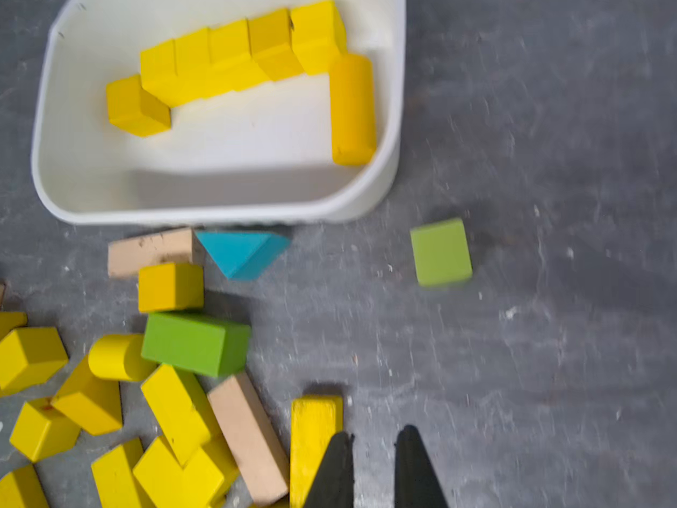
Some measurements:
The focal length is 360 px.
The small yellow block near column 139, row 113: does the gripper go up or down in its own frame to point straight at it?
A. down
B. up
B. up
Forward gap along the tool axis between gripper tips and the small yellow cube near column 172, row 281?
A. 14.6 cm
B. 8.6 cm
A. 14.6 cm
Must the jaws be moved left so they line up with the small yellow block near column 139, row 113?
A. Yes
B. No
A. Yes
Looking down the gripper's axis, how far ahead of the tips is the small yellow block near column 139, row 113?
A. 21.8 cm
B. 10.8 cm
A. 21.8 cm
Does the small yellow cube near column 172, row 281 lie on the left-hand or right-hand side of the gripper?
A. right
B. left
B. left
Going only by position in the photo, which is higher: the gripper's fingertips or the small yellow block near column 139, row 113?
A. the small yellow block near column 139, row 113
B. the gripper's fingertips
A. the small yellow block near column 139, row 113
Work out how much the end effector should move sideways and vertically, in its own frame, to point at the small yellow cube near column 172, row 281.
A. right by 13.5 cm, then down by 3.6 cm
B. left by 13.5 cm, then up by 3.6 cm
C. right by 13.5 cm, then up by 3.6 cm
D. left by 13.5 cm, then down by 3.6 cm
D. left by 13.5 cm, then down by 3.6 cm
